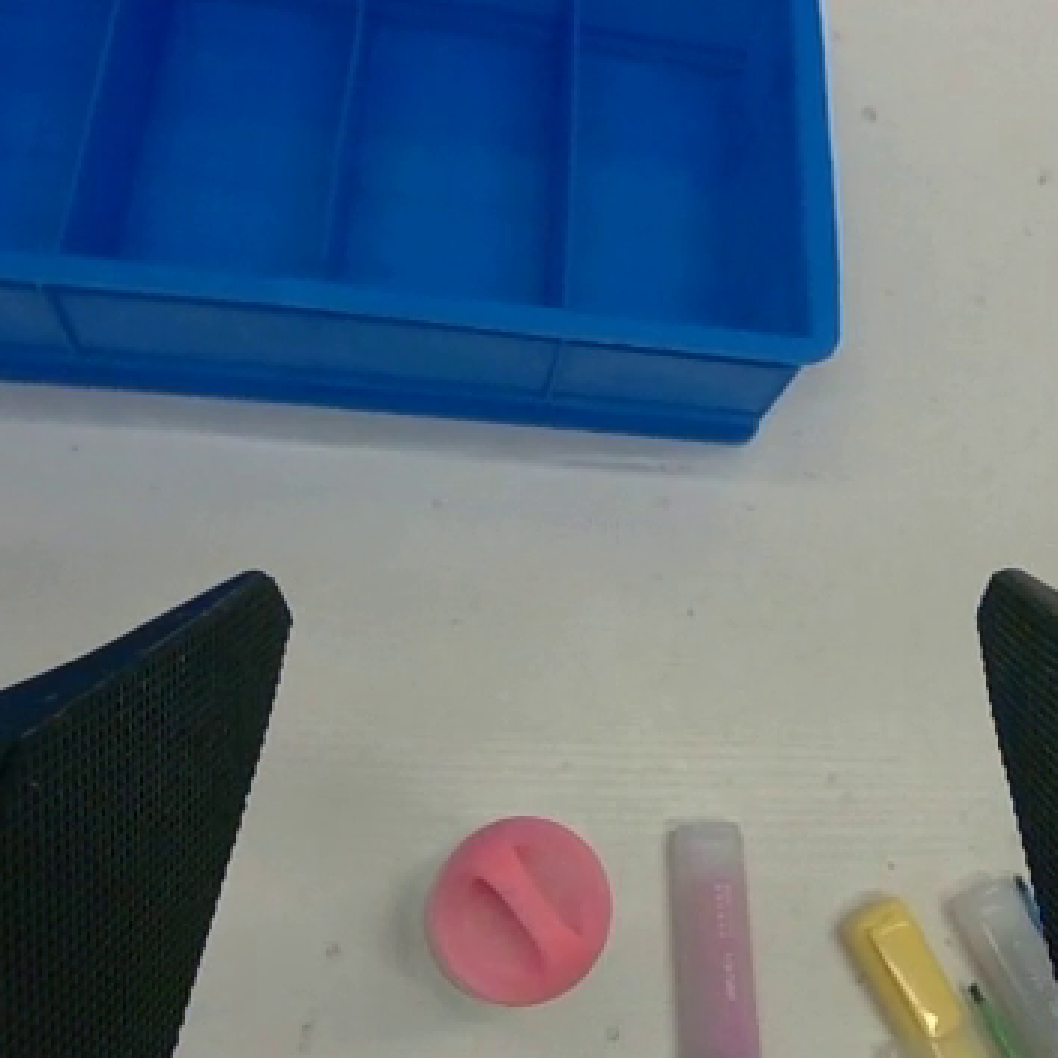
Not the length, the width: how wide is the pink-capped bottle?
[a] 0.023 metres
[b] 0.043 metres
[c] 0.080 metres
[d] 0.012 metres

b

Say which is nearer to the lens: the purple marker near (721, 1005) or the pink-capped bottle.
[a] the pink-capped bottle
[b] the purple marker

a

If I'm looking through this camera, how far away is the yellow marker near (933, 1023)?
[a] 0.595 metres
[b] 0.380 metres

b

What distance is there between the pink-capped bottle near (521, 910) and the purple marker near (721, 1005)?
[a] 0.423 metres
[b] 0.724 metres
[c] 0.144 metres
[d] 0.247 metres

c

